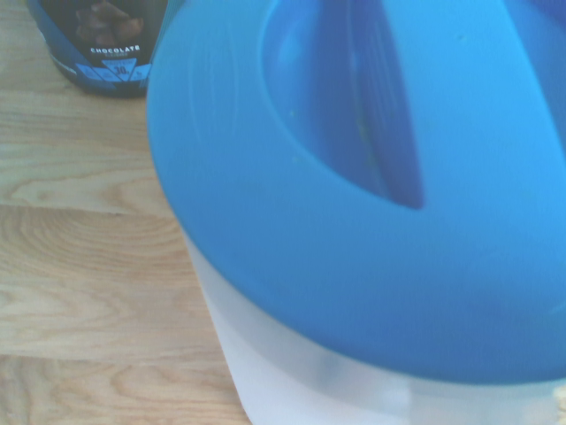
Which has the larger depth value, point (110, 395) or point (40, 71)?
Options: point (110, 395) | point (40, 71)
point (40, 71)
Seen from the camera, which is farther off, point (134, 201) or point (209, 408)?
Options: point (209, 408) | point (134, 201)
point (134, 201)
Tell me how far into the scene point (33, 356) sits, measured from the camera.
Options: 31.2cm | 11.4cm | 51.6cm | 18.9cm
31.2cm
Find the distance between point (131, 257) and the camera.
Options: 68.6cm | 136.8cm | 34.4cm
34.4cm
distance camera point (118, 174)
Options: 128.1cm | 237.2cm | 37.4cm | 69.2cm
37.4cm
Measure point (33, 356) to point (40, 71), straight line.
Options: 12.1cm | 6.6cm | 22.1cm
22.1cm
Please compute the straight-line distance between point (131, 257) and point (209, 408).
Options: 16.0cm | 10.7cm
10.7cm
